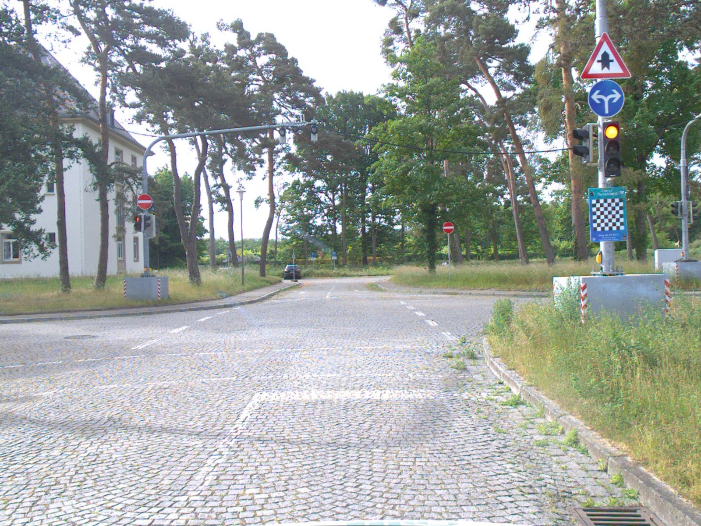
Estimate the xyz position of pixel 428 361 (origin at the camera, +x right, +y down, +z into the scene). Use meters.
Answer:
(1.20, 1.44, 10.78)

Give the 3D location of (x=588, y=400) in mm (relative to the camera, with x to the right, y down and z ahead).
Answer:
(2242, 1240, 6633)

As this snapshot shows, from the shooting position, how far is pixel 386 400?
25.5ft

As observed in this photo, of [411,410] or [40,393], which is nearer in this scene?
[411,410]

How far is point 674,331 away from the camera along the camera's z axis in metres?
7.90

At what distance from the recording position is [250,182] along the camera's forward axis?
63.1 metres

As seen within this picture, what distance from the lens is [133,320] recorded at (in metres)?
21.7

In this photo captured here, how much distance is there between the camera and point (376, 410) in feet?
24.5

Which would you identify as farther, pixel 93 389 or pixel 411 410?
pixel 93 389

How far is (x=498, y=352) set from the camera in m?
10.3

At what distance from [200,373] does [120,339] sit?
6.38 m

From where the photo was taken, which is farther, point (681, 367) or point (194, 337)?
point (194, 337)

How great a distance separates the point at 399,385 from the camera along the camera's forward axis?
8716 mm

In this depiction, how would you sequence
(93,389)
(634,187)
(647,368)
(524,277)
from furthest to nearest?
(634,187) > (524,277) > (93,389) > (647,368)

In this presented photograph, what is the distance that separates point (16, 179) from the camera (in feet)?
81.7

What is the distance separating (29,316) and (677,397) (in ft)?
73.4

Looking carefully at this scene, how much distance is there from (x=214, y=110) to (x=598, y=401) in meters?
27.0

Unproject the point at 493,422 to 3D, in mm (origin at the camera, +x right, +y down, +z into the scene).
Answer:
(1403, 1481, 6891)

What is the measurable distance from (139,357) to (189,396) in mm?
4255

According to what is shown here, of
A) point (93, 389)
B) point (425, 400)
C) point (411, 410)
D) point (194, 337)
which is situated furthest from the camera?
point (194, 337)

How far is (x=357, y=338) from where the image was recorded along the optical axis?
14.1 metres

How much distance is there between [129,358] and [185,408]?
5117mm

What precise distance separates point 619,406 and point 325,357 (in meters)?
6.03
